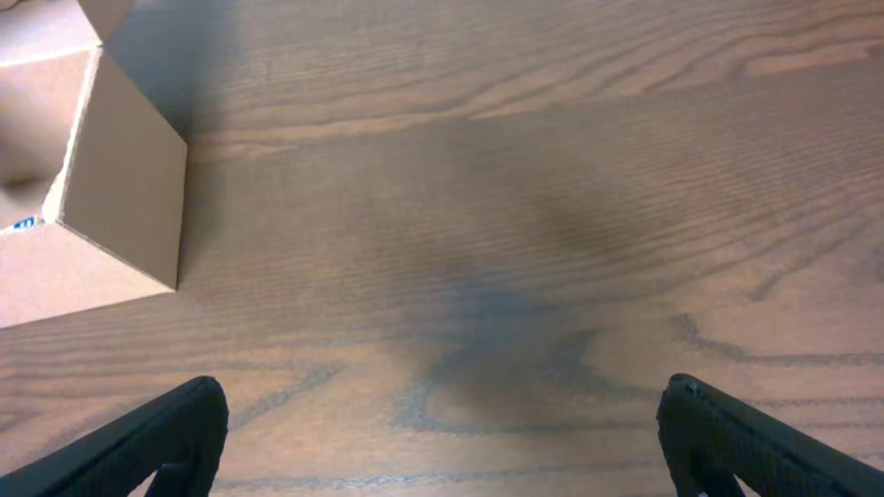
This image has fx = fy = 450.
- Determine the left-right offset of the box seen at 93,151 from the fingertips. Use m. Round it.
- Probably 0.20 m to the left.
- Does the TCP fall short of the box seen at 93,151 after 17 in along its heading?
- no
